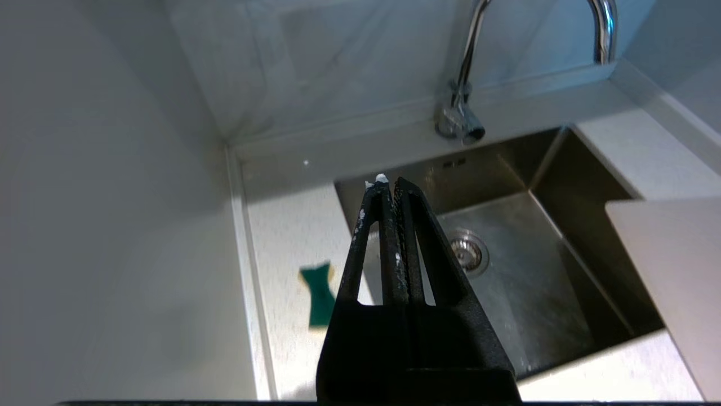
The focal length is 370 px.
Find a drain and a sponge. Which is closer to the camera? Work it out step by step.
Drain: at (469, 248), depth ≈ 81.8 cm
Sponge: at (314, 275), depth ≈ 55.3 cm
Comparison: 55.3 < 81.8
Closer to the camera: sponge
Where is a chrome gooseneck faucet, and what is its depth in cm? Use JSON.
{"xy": [457, 120], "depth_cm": 68.8}
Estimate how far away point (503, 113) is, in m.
0.743
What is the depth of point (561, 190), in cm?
81.7
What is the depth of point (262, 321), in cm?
49.0
